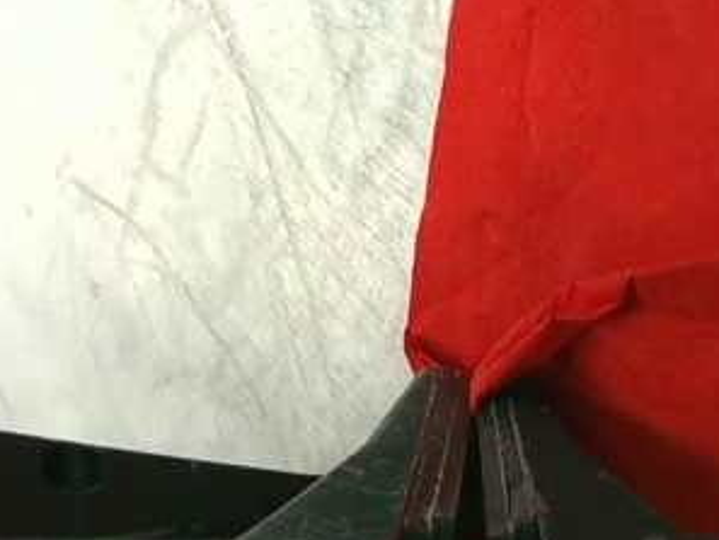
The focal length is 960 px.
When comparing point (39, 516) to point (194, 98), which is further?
point (194, 98)

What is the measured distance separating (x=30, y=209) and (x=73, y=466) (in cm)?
28.5

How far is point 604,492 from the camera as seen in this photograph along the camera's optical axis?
0.090m

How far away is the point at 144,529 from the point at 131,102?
0.680ft

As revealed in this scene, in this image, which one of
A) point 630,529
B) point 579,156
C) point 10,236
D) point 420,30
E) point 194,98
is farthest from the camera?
point 10,236

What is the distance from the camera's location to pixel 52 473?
0.149 meters

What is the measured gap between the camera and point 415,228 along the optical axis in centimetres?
20.9

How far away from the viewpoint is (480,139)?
185 mm

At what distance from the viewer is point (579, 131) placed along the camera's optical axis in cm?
16.4

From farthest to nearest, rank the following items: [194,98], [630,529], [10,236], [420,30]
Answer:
[10,236] > [194,98] > [420,30] > [630,529]

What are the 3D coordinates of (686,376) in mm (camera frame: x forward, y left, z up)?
(134, -48, -16)

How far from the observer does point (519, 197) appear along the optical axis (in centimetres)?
17.7

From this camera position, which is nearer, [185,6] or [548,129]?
[548,129]

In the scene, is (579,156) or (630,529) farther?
(579,156)

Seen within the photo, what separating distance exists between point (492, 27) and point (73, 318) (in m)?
0.248

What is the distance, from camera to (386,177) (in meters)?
0.217

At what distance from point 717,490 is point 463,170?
82 millimetres

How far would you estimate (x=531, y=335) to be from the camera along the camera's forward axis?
0.450 ft

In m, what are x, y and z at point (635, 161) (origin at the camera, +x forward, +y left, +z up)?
(0.155, -0.046, 0.018)

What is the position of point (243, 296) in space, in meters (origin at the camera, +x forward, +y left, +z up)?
(0.272, 0.032, -0.007)

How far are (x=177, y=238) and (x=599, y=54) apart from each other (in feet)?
0.576

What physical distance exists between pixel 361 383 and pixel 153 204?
0.120 meters

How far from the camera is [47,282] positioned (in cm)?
40.3
